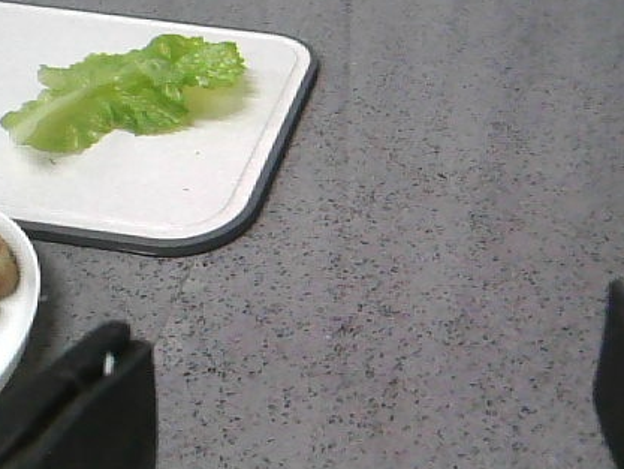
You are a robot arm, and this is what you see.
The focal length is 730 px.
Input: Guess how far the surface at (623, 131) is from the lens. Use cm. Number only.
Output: 47.7
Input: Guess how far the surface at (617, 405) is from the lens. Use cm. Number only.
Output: 10.7
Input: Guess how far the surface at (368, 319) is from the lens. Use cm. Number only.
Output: 35.5
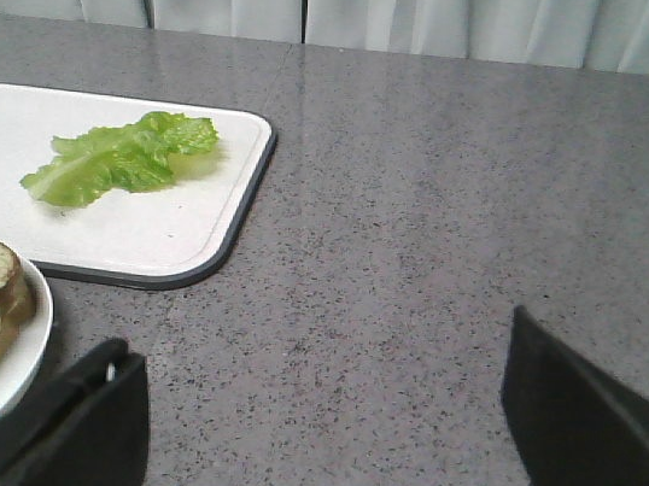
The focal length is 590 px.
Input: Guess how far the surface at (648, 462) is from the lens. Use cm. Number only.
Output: 7.2
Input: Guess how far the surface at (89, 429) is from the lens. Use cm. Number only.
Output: 9.2
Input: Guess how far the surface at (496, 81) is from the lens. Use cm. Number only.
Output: 66.7
